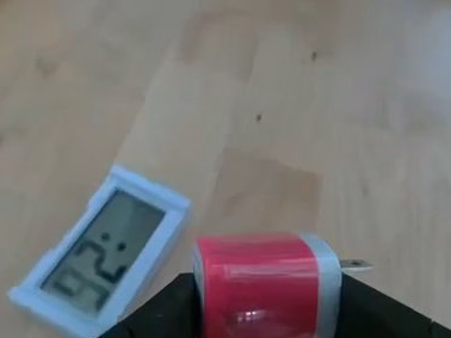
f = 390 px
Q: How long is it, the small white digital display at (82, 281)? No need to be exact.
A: 2 inches.
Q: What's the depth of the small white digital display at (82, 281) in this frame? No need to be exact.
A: 5 inches.
